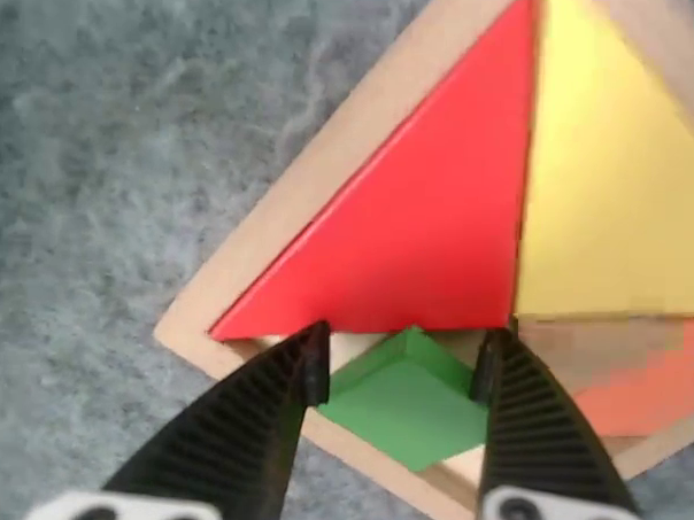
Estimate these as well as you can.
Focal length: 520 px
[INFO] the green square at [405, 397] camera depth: 12.3 centimeters
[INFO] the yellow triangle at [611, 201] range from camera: 10.6 centimeters
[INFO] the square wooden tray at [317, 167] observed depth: 10.6 centimeters
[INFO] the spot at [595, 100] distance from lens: 9.6 centimeters
